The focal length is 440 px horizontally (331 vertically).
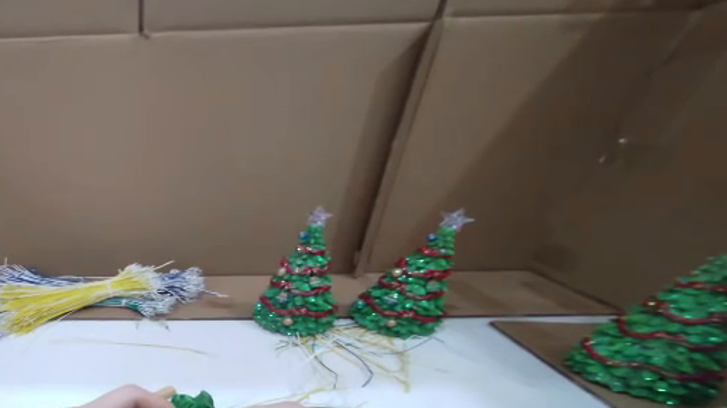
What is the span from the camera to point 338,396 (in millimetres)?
433

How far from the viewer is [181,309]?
551 millimetres

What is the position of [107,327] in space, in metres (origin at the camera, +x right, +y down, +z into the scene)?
(-0.284, 0.190, 0.473)

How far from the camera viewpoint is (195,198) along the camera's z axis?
2.178 ft

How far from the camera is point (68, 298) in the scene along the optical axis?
479mm

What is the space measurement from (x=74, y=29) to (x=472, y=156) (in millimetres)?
588

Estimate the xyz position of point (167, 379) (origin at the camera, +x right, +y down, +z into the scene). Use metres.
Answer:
(-0.166, 0.224, 0.389)

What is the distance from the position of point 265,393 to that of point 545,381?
0.282m

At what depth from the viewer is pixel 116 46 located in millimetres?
567

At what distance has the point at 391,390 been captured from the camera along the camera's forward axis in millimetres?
467

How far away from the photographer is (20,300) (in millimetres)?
439

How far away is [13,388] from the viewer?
0.308m

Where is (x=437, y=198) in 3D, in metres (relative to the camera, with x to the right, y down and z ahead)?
(0.099, -0.005, 0.834)

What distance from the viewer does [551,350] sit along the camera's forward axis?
620 millimetres
